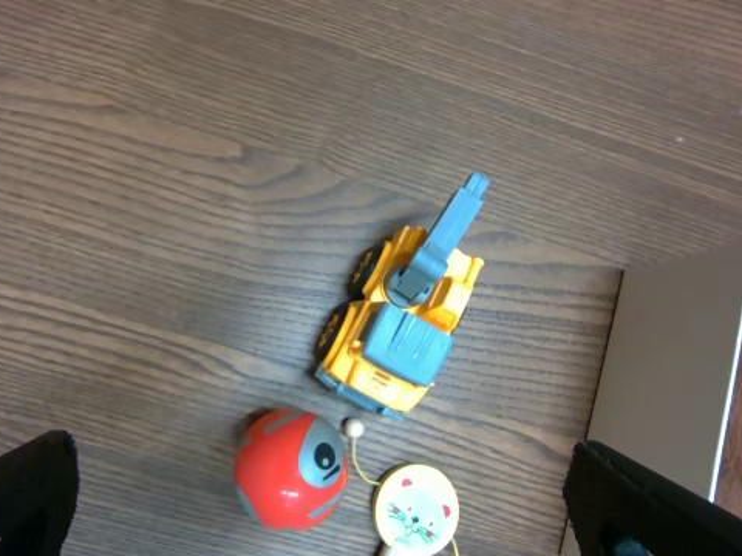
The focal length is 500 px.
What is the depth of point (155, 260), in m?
0.29
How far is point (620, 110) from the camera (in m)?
0.36
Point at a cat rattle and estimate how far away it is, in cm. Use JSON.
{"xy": [413, 504], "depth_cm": 28.3}
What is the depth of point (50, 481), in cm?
8.6
